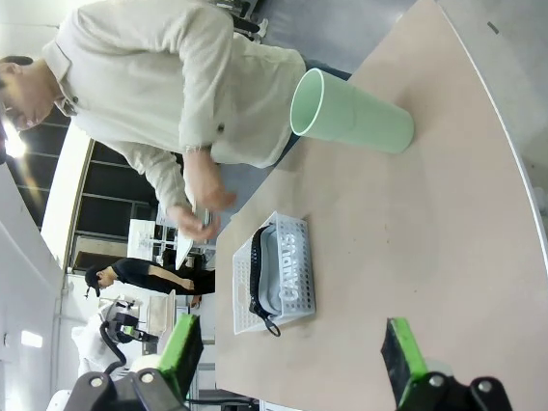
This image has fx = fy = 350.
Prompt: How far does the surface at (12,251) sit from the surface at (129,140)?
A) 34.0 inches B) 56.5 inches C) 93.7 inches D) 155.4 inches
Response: D)

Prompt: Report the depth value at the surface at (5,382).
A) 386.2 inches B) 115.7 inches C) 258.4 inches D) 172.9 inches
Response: B)

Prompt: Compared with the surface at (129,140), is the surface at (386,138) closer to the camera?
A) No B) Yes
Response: B)

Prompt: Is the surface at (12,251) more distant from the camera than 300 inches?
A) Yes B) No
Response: B)

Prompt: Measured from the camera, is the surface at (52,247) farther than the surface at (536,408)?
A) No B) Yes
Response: B)

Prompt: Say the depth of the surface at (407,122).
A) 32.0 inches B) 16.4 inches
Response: B)

